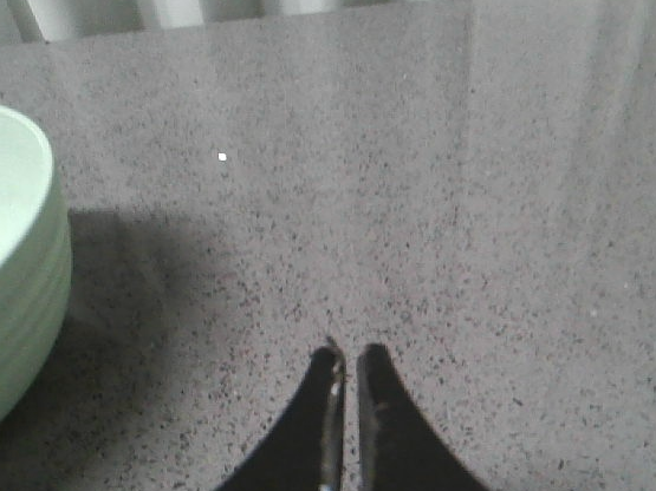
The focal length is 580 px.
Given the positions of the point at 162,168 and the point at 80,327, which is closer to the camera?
the point at 80,327

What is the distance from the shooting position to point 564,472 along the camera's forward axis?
0.210 meters

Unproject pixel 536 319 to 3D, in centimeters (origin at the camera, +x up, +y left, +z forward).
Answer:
(-3.4, -9.5, 26.3)

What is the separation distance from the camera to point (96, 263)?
1.057 feet

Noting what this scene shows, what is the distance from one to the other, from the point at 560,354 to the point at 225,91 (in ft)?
1.073

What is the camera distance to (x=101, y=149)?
0.413 meters

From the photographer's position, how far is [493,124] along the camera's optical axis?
38.7 cm

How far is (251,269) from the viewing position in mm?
307

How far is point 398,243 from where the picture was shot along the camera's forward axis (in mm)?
310

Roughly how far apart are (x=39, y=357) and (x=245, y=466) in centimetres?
17.9

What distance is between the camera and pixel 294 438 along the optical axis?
8.1 centimetres

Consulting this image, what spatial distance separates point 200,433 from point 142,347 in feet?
0.191

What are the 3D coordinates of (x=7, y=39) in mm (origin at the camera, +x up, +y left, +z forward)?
(211, 327, 601)

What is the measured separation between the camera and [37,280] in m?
0.201

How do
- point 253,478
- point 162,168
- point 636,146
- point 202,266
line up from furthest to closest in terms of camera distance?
1. point 162,168
2. point 636,146
3. point 202,266
4. point 253,478

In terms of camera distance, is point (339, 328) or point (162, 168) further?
point (162, 168)

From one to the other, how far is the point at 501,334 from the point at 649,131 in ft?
0.647

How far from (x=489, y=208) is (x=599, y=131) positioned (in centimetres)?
10.9

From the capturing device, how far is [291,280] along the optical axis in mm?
298

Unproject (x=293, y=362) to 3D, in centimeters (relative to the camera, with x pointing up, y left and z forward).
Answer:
(-5.2, 1.5, 26.0)

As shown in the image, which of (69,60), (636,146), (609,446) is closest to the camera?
(609,446)

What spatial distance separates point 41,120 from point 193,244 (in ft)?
0.699

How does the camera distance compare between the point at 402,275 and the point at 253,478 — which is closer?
the point at 253,478
